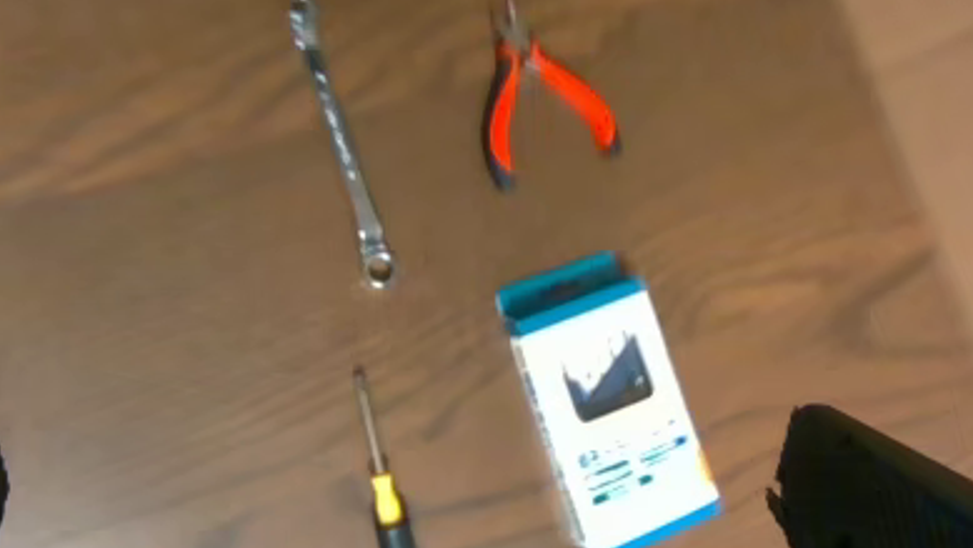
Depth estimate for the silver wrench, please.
The camera is 0.436 m from the silver wrench.

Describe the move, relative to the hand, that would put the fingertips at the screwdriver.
Head 0.000 m to the right, 0.257 m down and 0.231 m forward.

